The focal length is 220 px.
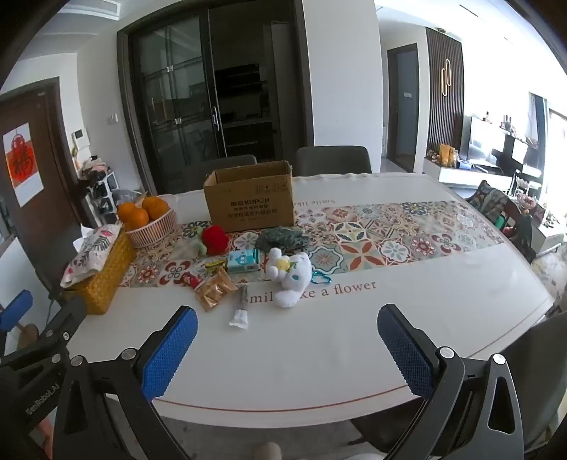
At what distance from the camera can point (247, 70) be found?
1404 mm

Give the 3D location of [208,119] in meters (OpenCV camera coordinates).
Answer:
(-0.649, -1.030, 1.519)

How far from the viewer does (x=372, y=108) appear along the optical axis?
4.669ft

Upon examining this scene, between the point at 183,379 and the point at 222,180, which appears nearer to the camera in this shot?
the point at 183,379

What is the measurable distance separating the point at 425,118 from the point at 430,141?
1.062 feet

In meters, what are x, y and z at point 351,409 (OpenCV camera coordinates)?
(0.093, 0.240, 0.239)

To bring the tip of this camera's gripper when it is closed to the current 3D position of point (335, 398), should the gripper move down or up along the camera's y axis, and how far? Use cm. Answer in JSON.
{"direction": "down", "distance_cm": 19.2}

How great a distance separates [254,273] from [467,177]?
3.146 meters

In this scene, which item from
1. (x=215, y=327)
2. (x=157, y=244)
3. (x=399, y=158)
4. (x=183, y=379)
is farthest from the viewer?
(x=399, y=158)

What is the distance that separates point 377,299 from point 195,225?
584 mm

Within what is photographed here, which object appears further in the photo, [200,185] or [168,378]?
[200,185]

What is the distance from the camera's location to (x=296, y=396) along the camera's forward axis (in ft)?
0.876

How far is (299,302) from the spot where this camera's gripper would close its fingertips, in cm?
29.4

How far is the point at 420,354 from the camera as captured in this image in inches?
2.54

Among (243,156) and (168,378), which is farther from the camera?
(243,156)

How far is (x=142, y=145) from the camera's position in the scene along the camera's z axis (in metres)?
1.516

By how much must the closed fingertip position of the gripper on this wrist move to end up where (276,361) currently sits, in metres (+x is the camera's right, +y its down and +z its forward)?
(-0.018, 0.155, 0.188)

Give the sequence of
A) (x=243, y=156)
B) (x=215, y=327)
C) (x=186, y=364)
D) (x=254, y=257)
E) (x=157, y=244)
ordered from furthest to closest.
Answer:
(x=243, y=156) → (x=157, y=244) → (x=254, y=257) → (x=215, y=327) → (x=186, y=364)

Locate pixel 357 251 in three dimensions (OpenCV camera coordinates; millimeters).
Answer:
(171, 18, 514)

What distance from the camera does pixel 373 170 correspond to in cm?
176.4

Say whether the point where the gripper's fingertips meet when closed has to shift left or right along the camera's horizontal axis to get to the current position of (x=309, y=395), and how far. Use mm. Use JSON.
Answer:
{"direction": "right", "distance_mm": 33}

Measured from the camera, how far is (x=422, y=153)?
2453 mm

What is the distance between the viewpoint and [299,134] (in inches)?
69.68

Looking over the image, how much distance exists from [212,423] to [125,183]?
2201 mm

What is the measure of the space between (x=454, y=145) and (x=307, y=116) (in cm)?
244.2

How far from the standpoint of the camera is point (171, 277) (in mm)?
492

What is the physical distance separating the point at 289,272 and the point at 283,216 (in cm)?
23.2
